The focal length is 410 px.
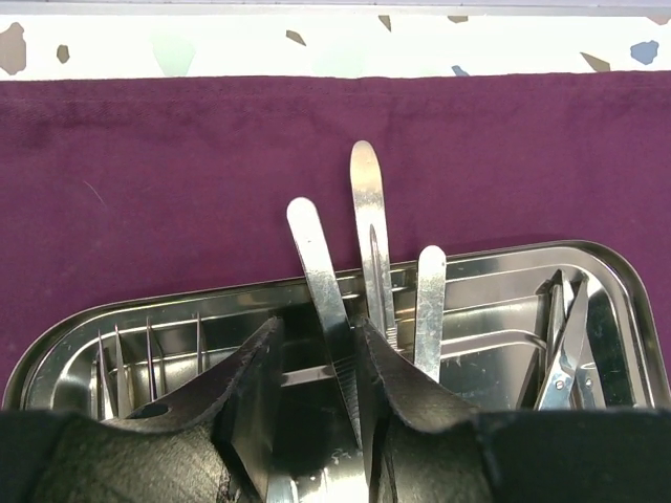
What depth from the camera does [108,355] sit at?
0.461ft

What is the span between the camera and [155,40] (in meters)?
0.163

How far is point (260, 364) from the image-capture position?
0.323 ft

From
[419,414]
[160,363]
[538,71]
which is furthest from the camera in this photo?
[538,71]

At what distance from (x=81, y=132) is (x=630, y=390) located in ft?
0.799

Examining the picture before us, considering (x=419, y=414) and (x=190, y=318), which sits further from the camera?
(x=190, y=318)

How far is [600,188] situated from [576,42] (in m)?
0.075

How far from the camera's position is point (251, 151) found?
0.526ft

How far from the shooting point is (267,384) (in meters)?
0.105

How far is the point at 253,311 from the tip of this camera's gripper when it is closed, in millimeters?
25

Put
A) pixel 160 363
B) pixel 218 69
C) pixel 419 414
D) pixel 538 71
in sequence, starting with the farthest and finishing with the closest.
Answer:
1. pixel 538 71
2. pixel 218 69
3. pixel 160 363
4. pixel 419 414

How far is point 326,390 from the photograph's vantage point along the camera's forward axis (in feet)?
0.497

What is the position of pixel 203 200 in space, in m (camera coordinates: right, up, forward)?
(-0.053, 0.021, 0.155)

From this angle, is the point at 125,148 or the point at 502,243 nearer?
the point at 125,148

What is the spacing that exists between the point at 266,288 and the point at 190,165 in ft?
0.184

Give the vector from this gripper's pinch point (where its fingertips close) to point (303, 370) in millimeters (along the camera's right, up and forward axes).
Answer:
(-6, -18, 3)

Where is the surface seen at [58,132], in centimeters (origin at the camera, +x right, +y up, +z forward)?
(-10.4, 4.5, 14.8)

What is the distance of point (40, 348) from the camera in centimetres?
13.6

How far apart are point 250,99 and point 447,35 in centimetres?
9.7

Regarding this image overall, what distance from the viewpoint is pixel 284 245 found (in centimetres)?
15.8

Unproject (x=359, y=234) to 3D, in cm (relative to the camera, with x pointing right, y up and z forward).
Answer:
(0.6, 0.8, 15.4)

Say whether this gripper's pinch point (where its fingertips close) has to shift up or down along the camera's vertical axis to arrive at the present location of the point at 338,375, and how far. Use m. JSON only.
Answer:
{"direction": "down", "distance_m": 0.019}

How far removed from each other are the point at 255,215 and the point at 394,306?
6.4cm

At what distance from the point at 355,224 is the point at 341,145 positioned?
0.109 ft

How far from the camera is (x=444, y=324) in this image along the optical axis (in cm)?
16.5

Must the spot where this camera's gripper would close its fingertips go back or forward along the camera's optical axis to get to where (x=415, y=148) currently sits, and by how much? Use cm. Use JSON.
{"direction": "forward", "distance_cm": 2.3}
